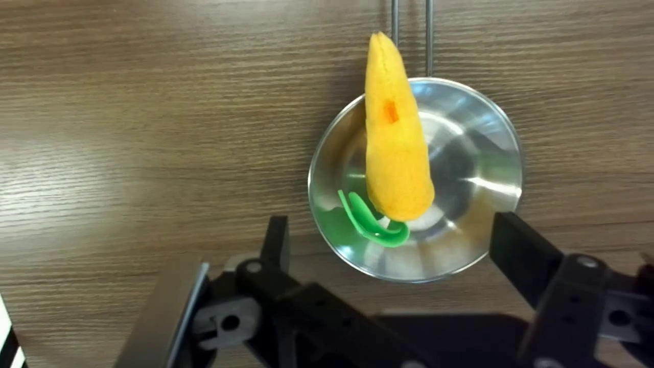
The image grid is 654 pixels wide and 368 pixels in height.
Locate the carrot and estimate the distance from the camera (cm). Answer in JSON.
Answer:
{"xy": [398, 158], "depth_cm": 20.4}

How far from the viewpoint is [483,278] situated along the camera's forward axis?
289mm

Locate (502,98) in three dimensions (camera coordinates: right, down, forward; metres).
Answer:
(0.115, -0.057, 0.248)

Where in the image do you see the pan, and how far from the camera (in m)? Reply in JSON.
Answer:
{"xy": [457, 163], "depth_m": 0.253}

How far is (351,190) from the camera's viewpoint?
25.8 cm

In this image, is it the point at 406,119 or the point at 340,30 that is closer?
the point at 406,119

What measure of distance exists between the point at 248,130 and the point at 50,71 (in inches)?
5.34

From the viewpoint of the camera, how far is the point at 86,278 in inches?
11.81

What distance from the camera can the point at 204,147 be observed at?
0.867 feet

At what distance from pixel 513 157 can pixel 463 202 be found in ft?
0.143

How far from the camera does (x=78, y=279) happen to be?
300 millimetres

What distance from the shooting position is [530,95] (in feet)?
0.810

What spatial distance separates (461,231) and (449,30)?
0.133 metres

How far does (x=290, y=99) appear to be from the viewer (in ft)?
0.827

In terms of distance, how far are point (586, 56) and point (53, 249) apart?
0.404m

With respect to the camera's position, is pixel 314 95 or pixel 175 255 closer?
pixel 314 95

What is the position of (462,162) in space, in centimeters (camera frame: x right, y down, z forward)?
(9.0, -1.5, 25.2)

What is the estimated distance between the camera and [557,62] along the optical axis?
0.239 m

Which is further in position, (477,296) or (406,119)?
(477,296)
